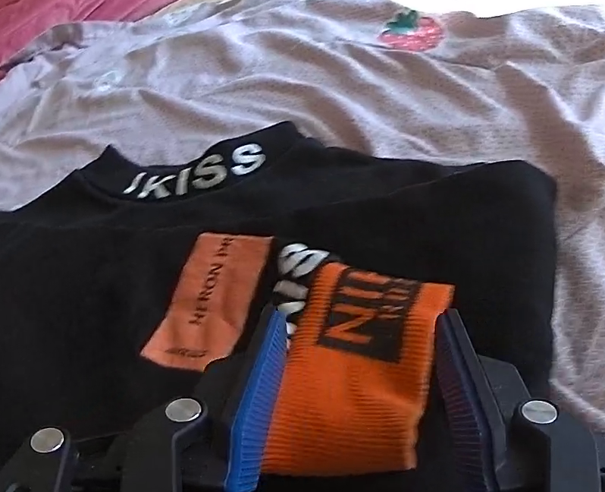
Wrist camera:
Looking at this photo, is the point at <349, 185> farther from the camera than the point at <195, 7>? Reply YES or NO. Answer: NO
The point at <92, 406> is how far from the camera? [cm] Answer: approx. 18.4 cm
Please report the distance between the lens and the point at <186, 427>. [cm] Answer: approx. 7.8 cm
